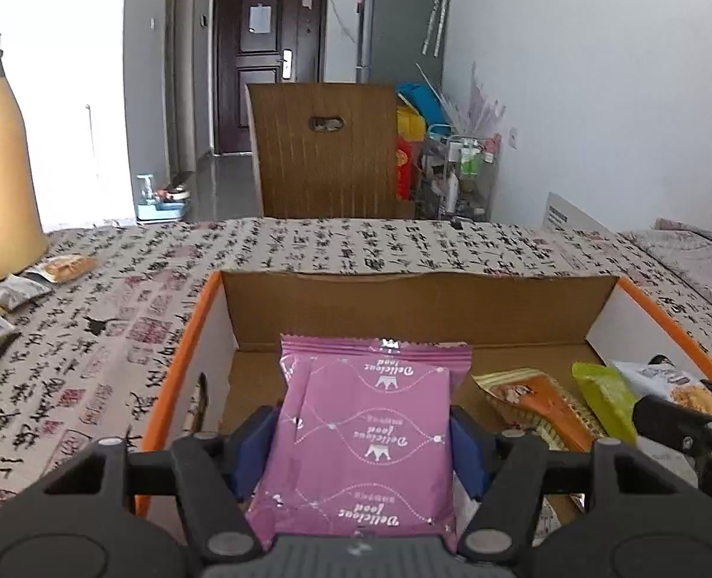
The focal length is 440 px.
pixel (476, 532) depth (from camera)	6.0cm
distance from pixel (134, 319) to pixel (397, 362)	29.5cm
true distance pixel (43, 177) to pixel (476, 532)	303.9cm
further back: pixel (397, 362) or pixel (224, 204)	Pixel (224, 204)
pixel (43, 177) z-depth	221.8cm
